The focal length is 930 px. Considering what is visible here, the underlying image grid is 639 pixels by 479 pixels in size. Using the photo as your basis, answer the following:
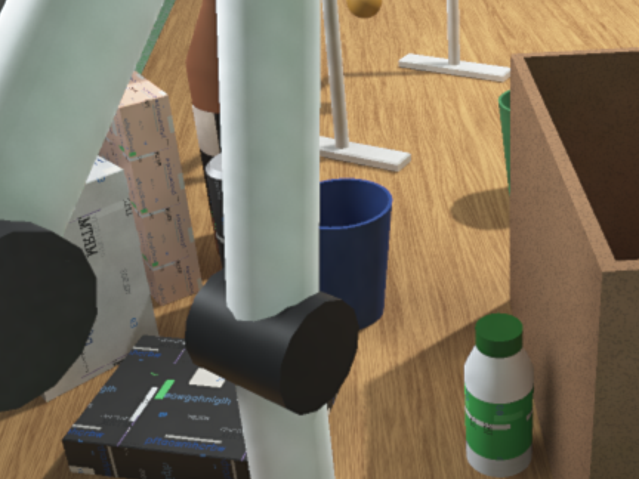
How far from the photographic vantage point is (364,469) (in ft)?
2.06

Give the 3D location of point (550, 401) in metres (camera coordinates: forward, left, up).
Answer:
(0.587, -0.148, -0.104)

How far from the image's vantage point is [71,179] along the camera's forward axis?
294mm

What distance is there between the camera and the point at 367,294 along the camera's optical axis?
74.7cm

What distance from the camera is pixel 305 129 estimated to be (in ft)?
1.28

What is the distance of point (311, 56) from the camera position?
1.243 ft

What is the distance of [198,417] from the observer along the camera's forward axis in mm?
648

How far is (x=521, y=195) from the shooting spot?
0.66 meters

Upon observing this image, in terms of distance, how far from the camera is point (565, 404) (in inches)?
20.94

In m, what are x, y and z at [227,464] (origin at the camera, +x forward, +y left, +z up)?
(0.614, 0.058, -0.144)

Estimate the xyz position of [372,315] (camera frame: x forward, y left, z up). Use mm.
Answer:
(763, -43, -62)

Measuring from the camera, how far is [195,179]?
1035mm
